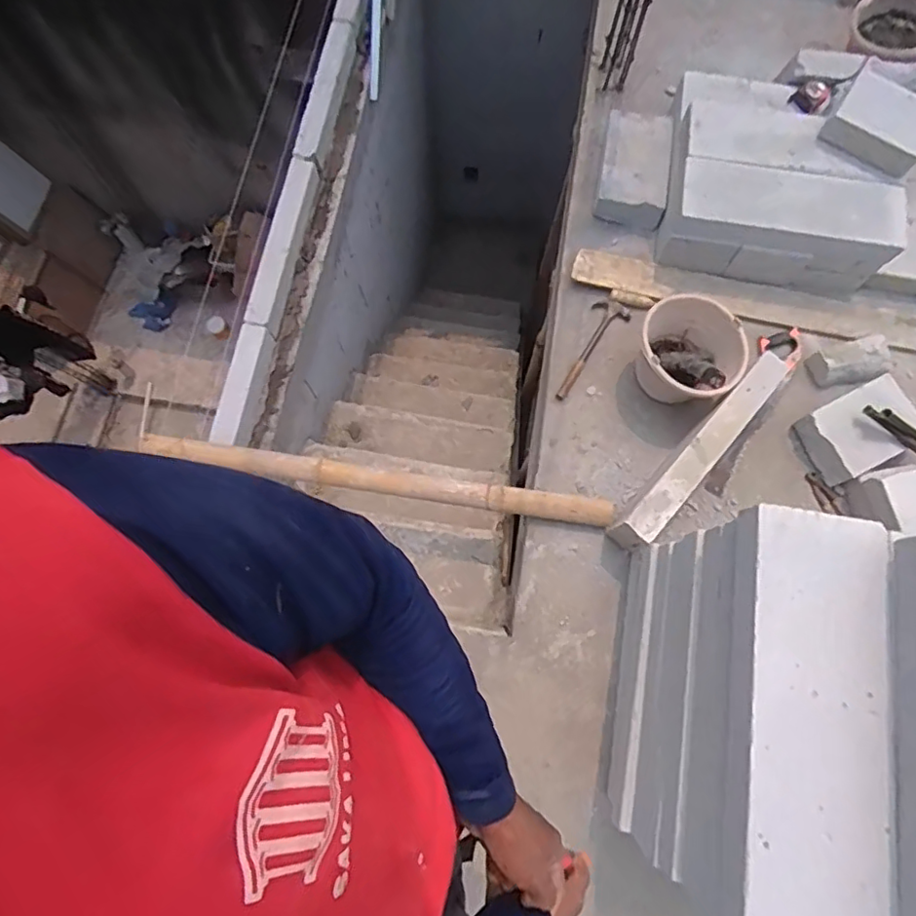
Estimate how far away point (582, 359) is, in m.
1.620
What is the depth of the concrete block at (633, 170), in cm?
170.4
